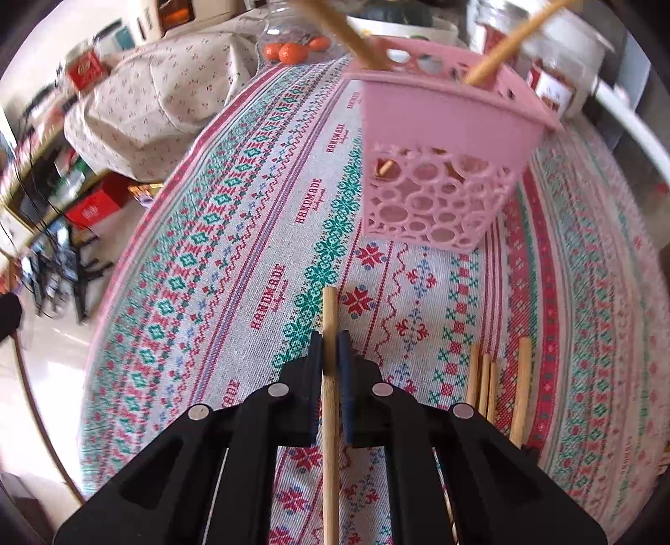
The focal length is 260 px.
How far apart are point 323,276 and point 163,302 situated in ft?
0.358

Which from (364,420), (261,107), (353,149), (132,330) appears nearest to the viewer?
(364,420)

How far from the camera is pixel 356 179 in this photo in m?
0.175

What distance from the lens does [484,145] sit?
0.244 ft

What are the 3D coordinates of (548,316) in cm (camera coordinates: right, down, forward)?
(13.7, 2.5, 11.8)

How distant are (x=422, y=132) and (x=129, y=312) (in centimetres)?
20.5

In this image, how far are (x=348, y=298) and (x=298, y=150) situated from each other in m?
0.132

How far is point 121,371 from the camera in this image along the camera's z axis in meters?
0.125

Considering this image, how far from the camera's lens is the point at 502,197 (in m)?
0.093

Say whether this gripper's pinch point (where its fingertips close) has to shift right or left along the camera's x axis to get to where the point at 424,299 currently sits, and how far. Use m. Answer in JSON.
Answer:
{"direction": "right", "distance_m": 0.050}

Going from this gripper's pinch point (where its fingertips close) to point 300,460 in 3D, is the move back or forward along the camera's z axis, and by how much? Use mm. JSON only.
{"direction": "back", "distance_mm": 26}

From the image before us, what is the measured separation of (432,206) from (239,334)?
121mm

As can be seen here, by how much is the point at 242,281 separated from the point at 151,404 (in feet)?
0.332

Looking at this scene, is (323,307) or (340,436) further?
(323,307)

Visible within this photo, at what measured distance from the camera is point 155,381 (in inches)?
4.87

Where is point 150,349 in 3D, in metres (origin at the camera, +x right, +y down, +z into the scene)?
(-0.117, 0.047, 0.133)

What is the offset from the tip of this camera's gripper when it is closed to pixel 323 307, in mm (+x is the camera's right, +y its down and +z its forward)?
(-5, -21, 4)

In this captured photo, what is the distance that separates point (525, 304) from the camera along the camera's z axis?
0.407ft

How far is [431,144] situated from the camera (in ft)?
0.272

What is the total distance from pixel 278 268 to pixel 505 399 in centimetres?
15.0

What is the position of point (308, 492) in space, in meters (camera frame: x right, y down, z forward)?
(-0.011, 0.107, 0.095)

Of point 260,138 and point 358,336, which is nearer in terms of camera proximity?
point 358,336

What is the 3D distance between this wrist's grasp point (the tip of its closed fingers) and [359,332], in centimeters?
1.6

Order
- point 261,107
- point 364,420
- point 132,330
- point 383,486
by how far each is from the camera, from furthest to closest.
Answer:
point 261,107
point 132,330
point 383,486
point 364,420

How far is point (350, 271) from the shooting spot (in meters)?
0.144

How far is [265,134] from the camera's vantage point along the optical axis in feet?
0.672
